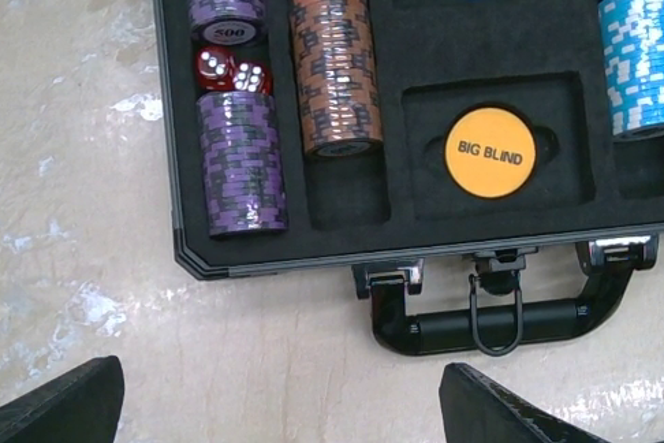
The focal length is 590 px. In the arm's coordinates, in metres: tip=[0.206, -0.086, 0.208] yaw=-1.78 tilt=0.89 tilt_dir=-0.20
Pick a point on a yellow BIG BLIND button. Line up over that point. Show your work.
Yellow BIG BLIND button: pixel (488, 141)
Spot straight below the gripper: (301, 331)
Error right in the image ≈ 0.101 m
Error up in the image ≈ 0.102 m
Image right, in the arm's axes = (cos(yaw), sin(yaw)) = (cos(-1.78), sin(-1.78)) = (-0.208, -0.978)
Image up, in the arm's axes = (-sin(yaw), cos(yaw)) = (0.978, -0.208)
Move = error right × image right + error up × image up = 0.101 × (-0.208, -0.978) + 0.102 × (0.978, -0.208) = (0.079, -0.120) m
New position = tip + move = (0.206, -0.086) + (0.079, -0.120) = (0.285, -0.206) m
Distance to move = √(0.079² + (-0.120)²) = 0.144 m
Lined up already (within 0.02 m)? 0.144 ≥ 0.02, so no
